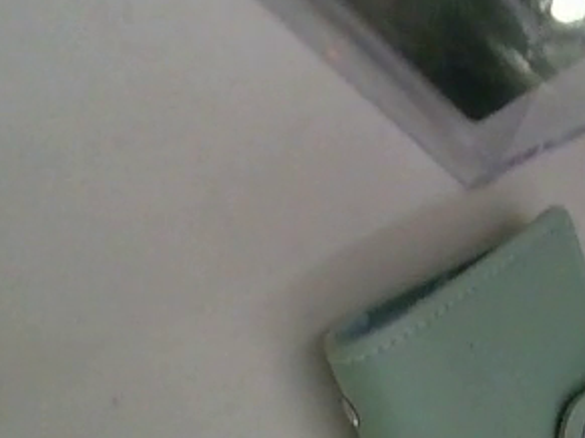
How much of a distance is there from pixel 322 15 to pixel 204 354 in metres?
0.079

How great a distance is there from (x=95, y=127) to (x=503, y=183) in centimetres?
10.3

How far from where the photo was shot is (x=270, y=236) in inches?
6.74

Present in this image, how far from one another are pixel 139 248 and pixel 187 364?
25 mm

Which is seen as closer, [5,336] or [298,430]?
[5,336]

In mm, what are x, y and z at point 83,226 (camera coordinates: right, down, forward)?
(-38, 1, 154)

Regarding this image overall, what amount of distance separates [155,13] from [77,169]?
1.38 inches

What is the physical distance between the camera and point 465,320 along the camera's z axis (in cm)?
16.8

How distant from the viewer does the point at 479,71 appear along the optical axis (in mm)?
180

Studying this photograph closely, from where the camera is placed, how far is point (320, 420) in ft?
0.573

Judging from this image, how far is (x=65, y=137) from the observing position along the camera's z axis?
0.153m

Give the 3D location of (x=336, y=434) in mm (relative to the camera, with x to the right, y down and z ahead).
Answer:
(10, 48, 176)

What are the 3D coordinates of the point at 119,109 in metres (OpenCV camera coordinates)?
(-0.032, -0.021, 0.158)

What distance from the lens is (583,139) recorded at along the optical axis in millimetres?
217

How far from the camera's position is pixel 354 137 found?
0.597ft

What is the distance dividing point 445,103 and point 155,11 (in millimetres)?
70

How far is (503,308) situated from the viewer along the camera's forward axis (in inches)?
6.80

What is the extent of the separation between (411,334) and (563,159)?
83 mm

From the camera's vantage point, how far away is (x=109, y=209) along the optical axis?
0.512 feet

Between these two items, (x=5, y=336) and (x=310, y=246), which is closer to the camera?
(x=5, y=336)
